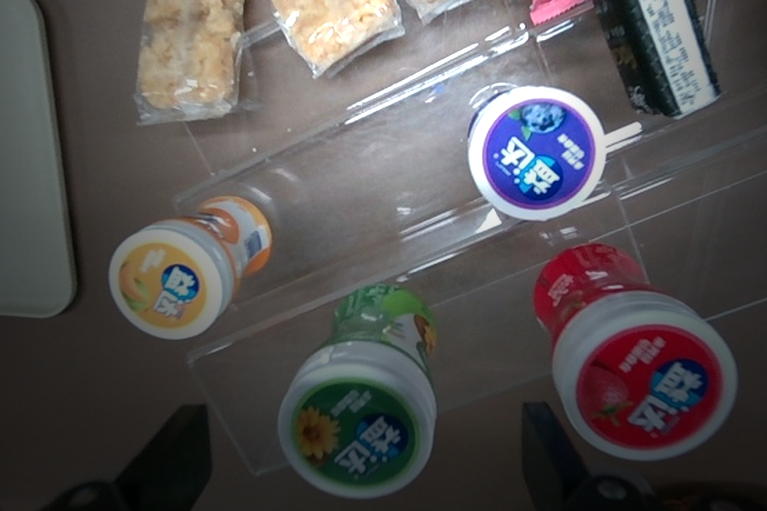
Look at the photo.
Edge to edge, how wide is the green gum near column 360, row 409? Approximately 5.1 cm
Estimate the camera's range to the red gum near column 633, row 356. Approximately 16.8 cm
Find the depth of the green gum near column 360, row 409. Approximately 18.2 cm
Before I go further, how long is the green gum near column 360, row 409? Approximately 9.2 cm
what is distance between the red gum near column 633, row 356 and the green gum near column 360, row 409 Approximately 9.2 cm
